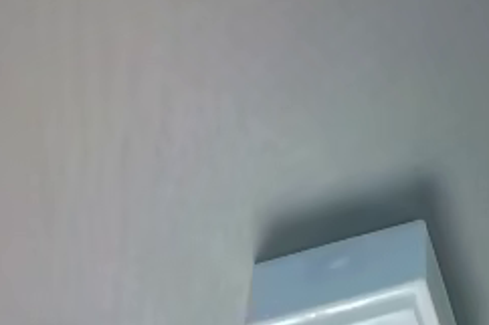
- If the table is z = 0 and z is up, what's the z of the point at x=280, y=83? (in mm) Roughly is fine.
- It's 0 mm up.
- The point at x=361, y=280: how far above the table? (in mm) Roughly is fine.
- Its height is 33 mm.
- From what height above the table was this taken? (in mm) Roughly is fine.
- It's 388 mm up.
